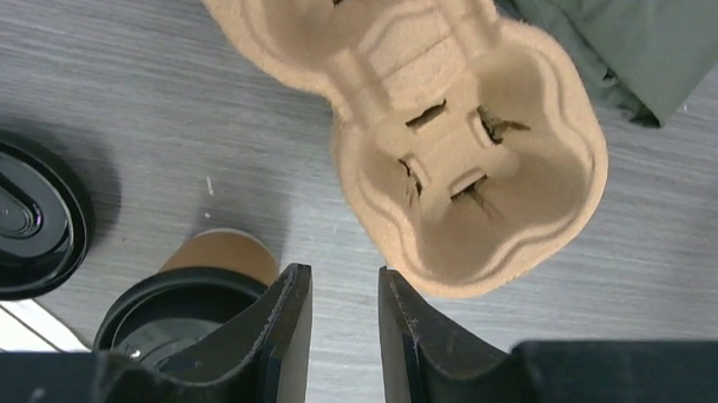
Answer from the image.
The lid at (34, 207) is positioned to the gripper's left.
The remaining forward travel before the fingers are even with the lid at (34, 207) is 8.0 centimeters.
